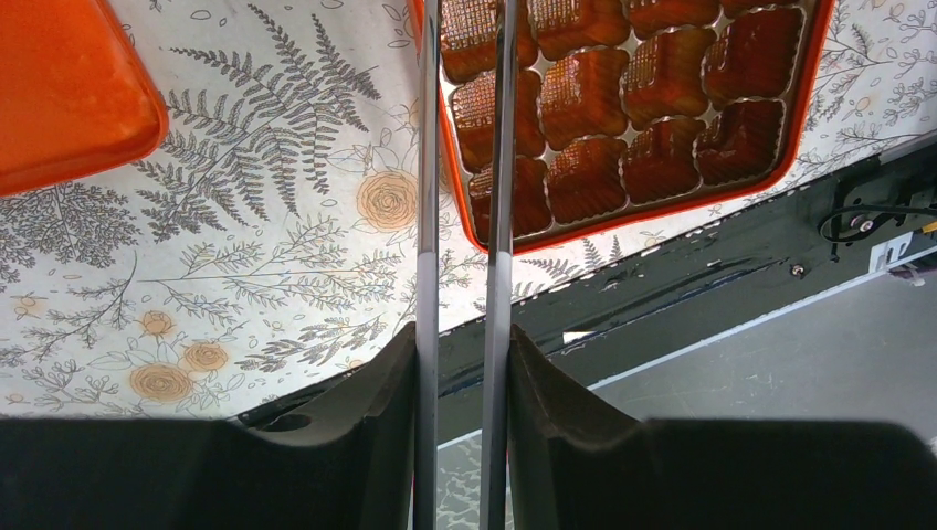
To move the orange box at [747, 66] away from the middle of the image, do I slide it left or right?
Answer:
Right.
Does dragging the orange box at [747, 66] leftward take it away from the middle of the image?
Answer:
No.
